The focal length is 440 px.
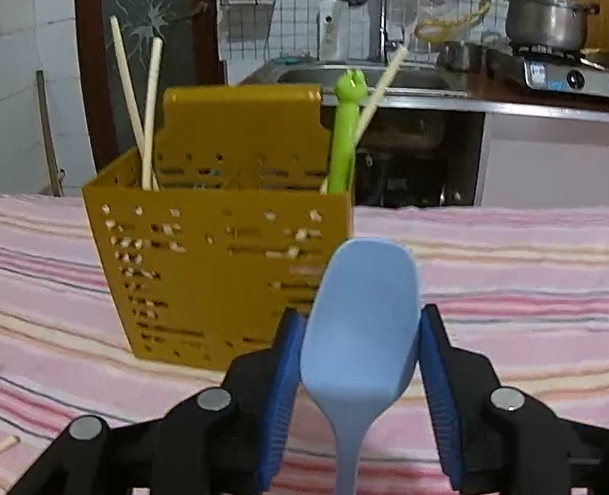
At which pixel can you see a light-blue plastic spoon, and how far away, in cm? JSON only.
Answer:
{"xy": [360, 327], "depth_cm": 11.1}

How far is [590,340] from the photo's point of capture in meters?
0.255

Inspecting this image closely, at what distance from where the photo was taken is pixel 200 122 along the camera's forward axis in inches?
10.55

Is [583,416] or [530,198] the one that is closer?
[583,416]

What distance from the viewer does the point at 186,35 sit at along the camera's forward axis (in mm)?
1427

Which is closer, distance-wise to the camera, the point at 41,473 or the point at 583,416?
the point at 41,473

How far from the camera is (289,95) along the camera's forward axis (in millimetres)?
253

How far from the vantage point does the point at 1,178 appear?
4.606 ft

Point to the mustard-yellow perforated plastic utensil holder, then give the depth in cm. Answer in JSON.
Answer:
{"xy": [221, 276], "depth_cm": 23.4}

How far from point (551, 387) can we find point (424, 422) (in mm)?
86

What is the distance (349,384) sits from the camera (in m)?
0.102

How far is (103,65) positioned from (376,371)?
180.2cm

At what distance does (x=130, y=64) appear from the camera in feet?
4.958

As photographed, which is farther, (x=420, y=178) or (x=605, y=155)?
(x=420, y=178)

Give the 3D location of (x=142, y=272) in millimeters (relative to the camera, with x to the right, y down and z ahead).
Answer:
(-95, 16, 243)

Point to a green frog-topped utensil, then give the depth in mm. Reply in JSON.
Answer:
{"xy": [345, 132], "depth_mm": 242}

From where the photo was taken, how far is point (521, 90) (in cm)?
96.9

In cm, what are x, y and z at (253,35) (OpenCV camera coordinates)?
(-19.2, -72.7, 138.7)

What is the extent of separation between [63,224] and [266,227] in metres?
0.336

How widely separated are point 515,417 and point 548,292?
0.281m
